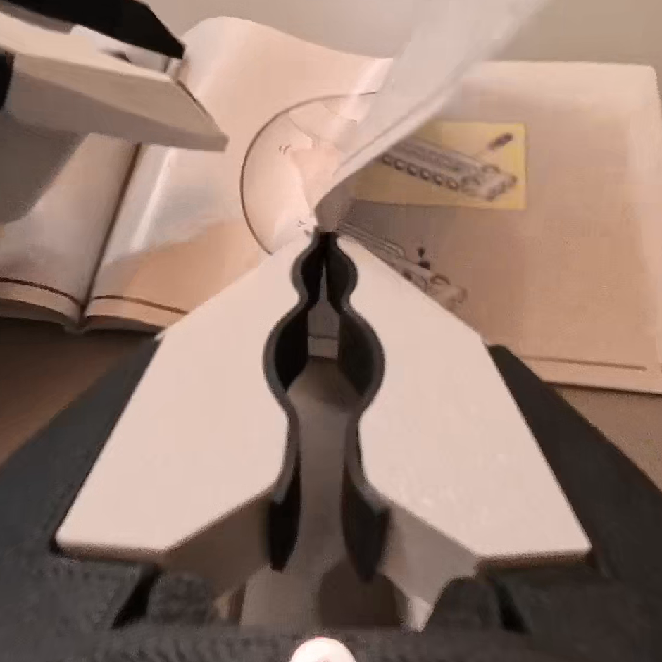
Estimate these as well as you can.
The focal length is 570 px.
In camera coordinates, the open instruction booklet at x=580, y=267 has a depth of 18.0 cm.
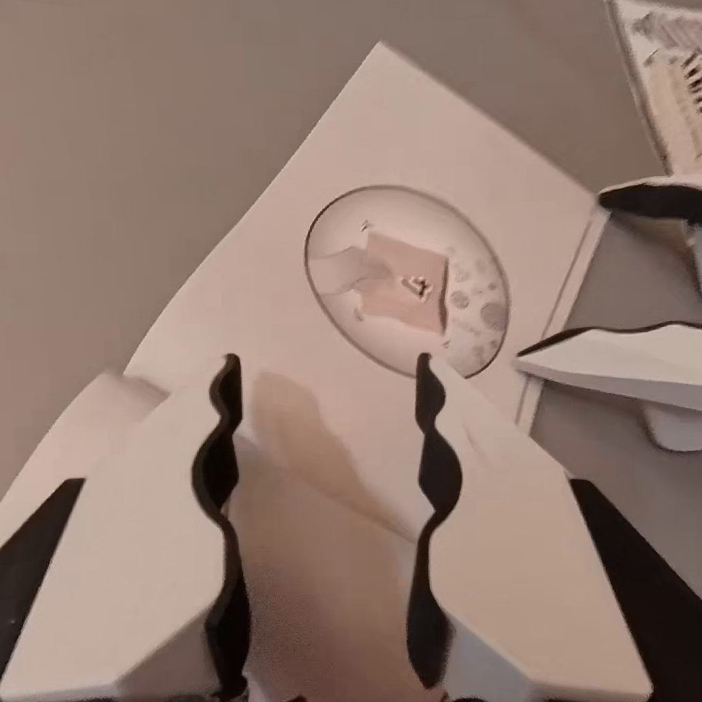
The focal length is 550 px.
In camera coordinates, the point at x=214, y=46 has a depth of 22.9 cm.
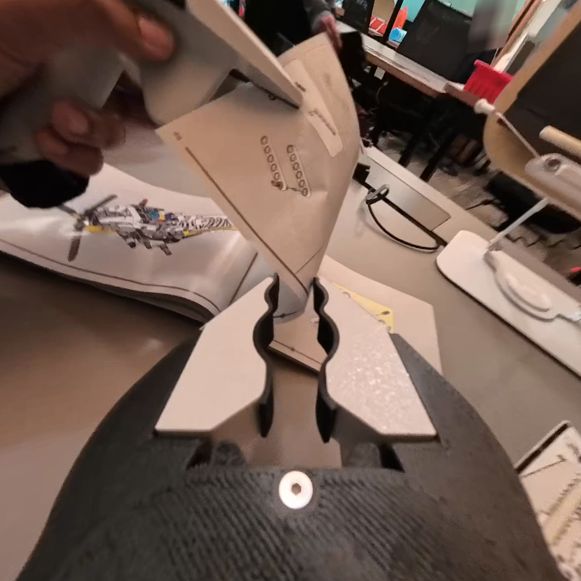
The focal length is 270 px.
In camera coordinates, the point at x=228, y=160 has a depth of 13.7 cm.
